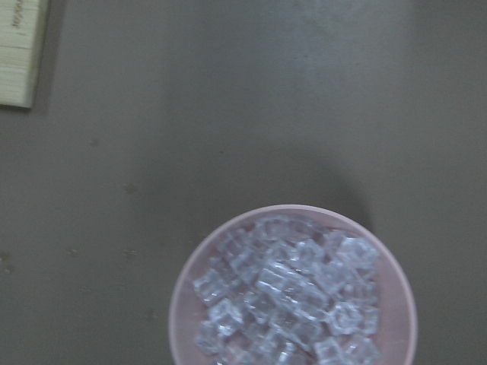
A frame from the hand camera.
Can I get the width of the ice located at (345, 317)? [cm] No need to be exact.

3cm

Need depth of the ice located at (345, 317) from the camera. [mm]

325mm

